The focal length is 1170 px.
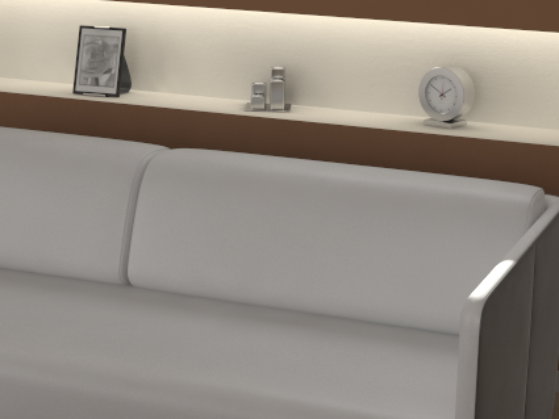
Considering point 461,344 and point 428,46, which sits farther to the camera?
point 428,46

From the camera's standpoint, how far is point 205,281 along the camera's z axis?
3.03 meters

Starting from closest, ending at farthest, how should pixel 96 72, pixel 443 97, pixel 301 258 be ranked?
pixel 301 258
pixel 443 97
pixel 96 72

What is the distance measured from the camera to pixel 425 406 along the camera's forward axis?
7.72 feet

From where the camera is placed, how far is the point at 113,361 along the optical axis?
2593 mm

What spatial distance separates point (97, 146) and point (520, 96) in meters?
1.24

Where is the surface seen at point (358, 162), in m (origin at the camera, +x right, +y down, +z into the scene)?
(0.23, -0.14, 3.47)

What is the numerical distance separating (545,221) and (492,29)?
3.13 feet

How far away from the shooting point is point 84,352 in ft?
8.68

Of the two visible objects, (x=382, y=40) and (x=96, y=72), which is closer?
(x=382, y=40)

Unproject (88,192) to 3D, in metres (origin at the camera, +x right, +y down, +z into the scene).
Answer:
(-0.50, -0.04, 3.18)

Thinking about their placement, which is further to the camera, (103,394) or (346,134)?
(346,134)

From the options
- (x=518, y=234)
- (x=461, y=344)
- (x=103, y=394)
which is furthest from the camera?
(x=518, y=234)

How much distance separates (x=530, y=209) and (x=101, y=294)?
112 centimetres

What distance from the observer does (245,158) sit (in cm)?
312

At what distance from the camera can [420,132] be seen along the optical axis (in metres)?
3.38

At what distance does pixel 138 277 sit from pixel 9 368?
556 millimetres

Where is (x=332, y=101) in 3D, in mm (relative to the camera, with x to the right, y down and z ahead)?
(169, -343, 3733)

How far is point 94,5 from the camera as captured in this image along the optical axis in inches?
158

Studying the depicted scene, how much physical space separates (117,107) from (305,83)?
59 centimetres

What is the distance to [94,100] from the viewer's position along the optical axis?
380cm

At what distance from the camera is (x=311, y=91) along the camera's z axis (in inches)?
148

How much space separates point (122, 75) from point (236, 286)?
123cm
